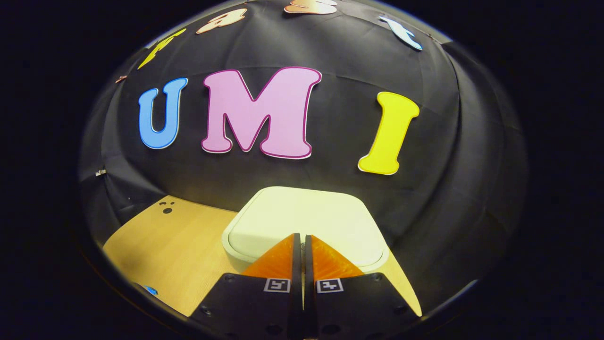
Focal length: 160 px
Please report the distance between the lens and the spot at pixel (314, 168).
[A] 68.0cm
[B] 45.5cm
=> [B] 45.5cm
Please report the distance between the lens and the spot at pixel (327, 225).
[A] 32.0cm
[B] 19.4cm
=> [B] 19.4cm
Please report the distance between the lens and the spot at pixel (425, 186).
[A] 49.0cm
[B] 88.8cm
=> [A] 49.0cm
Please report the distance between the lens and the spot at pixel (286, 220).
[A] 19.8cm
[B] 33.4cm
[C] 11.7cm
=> [A] 19.8cm
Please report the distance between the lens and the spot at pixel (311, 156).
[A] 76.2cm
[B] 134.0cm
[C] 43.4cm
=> [C] 43.4cm
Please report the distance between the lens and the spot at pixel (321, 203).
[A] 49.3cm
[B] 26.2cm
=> [B] 26.2cm
